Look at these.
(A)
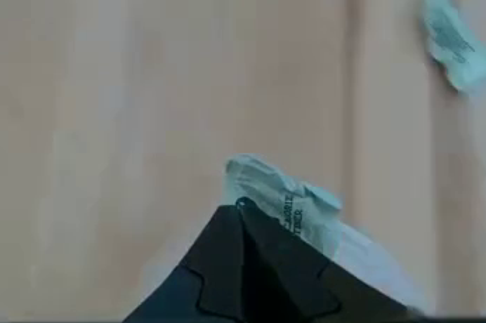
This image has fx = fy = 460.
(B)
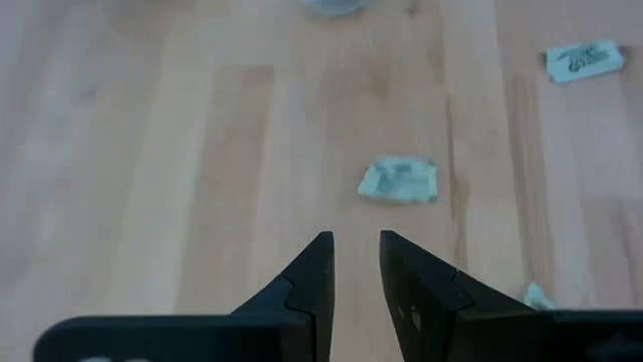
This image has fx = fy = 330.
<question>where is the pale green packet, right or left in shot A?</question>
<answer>right</answer>
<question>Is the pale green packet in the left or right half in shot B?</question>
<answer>right</answer>
